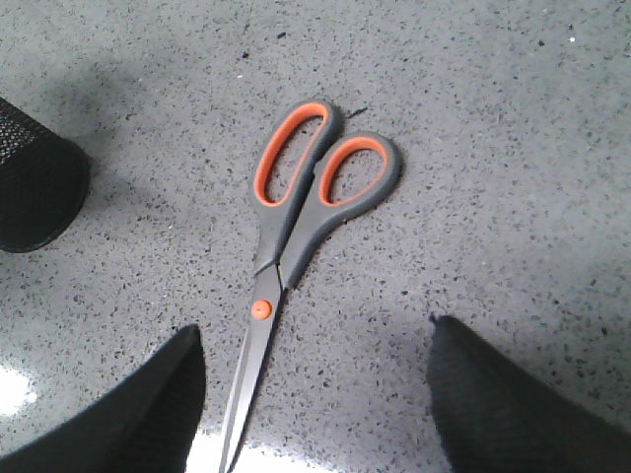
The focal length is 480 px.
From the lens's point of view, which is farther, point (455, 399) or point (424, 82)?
point (424, 82)

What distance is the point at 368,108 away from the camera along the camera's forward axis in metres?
0.278

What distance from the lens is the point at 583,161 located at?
0.768 ft

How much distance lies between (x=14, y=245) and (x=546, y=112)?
1.052ft

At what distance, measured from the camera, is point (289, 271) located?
24.6 centimetres

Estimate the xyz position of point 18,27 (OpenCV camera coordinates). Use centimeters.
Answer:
(-24.5, -16.2, 39.6)

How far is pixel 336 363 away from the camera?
232mm

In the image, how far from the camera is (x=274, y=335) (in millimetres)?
245

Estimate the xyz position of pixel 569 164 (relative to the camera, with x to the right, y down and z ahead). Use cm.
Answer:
(12.1, -3.0, 23.5)

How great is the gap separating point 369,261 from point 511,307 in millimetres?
69

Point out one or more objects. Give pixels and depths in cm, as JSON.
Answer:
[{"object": "bin", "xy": [35, 188], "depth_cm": 29.3}, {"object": "scissors", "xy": [286, 256], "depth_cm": 24.9}]

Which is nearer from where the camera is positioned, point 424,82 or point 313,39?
point 424,82

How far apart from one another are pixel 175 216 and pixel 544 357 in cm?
20.8

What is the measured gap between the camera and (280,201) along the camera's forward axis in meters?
0.260

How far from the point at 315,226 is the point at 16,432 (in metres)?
0.200

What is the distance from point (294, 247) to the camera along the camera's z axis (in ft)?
0.816

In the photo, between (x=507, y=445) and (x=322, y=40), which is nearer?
(x=507, y=445)

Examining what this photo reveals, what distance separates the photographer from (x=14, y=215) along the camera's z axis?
0.293 metres
